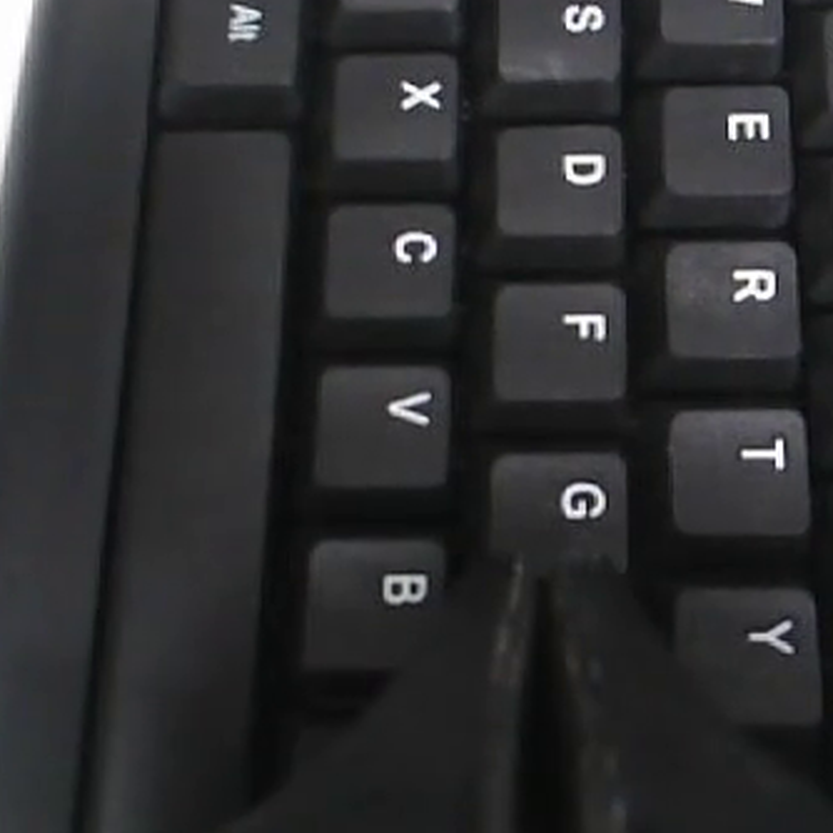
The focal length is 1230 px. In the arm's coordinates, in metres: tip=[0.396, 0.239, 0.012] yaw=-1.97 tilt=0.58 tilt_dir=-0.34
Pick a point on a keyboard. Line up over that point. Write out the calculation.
Keyboard: pixel (577, 190)
Spot straight below the gripper: (541, 706)
Error right in the picture ≈ 0.003 m
Error up in the picture ≈ 0.055 m
Picture right, in the arm's axes = (cos(yaw), sin(yaw)) = (cos(-1.97), sin(-1.97)) = (-0.389, -0.921)
Picture up, in the arm's axes = (-sin(yaw), cos(yaw)) = (0.921, -0.389)
Move = error right × picture right + error up × picture up = 0.003 × (-0.389, -0.921) + 0.055 × (0.921, -0.389) = (0.049, -0.024) m
Target = tip + move = (0.396, 0.239) + (0.049, -0.024) = (0.445, 0.215) m
Length of the move = √(0.049² + (-0.024)²) = 0.055 m
Lined up before moving (within 0.02 m)? 0.055 ≥ 0.02, so no
